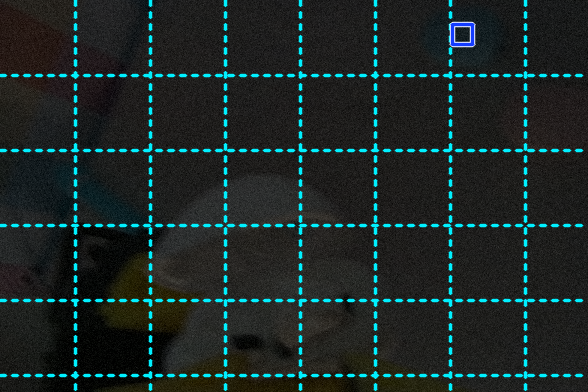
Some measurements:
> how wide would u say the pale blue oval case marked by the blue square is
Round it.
6 centimetres.
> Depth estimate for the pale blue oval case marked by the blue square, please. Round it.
36 centimetres.
